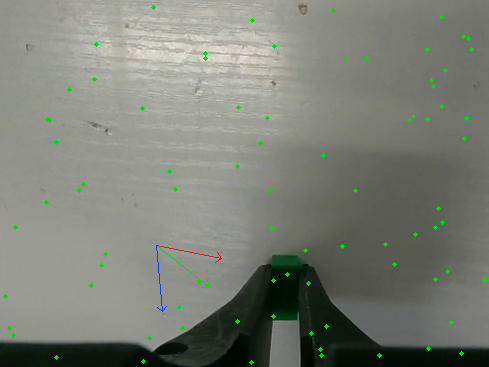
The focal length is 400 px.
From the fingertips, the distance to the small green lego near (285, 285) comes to 0.3 inches.
